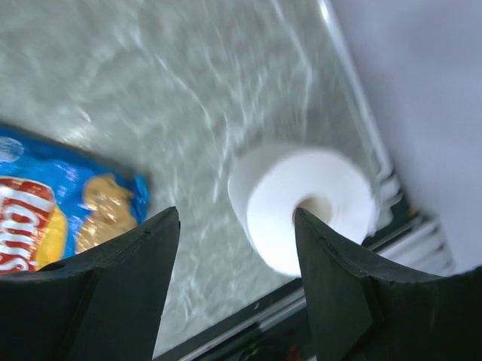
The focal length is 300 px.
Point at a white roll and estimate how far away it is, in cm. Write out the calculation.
Location: (279, 178)
Edges: (245, 229), (357, 169)
Size in the image = sqrt((357 - 245)^2 + (229 - 169)^2) = 127 px
True size: about 10.7 cm
Distance = focal length * true size / size in the image = 300 * 10.7 / 127 = 25.3 cm
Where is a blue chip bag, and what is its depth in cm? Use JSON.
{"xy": [65, 203], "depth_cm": 26.3}
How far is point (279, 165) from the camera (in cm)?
23.3
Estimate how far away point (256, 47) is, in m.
0.308
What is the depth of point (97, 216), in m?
0.264
